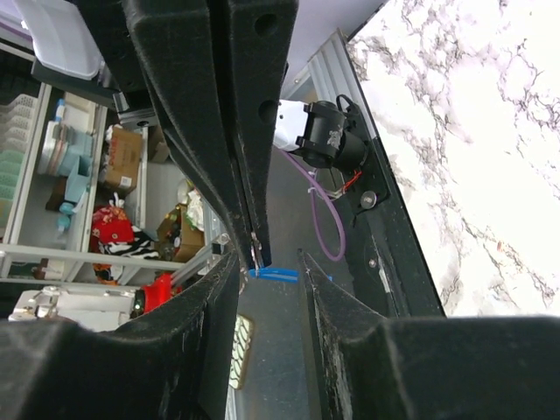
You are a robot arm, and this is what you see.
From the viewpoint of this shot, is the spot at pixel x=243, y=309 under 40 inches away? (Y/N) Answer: Y
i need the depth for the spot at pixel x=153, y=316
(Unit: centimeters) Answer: From the viewpoint of this photo, the spot at pixel x=153, y=316 is 8.0 centimeters away.
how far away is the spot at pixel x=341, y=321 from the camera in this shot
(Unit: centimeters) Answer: The spot at pixel x=341, y=321 is at a depth of 7.4 centimeters.
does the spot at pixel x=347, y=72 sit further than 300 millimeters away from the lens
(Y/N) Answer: Y
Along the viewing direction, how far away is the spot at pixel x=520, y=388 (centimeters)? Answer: Seen from the camera, the spot at pixel x=520, y=388 lies at a depth of 3.0 centimeters.
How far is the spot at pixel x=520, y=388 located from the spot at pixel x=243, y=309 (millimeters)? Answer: The distance of the spot at pixel x=520, y=388 from the spot at pixel x=243, y=309 is about 777 millimeters.
